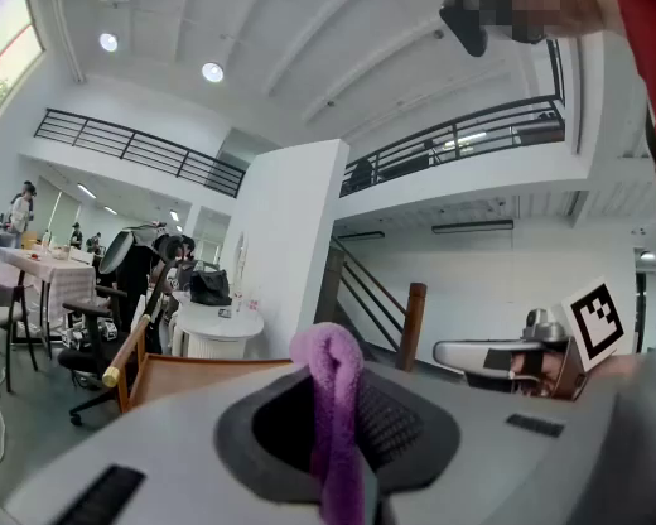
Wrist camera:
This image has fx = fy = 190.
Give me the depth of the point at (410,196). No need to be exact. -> Around 2.1 metres.
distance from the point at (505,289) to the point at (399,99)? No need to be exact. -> Around 4.4 metres.
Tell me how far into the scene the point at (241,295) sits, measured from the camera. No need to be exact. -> Around 1.1 metres.
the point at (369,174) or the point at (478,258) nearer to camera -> The point at (478,258).
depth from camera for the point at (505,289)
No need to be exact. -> Around 1.9 metres.
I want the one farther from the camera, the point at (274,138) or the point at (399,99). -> The point at (274,138).
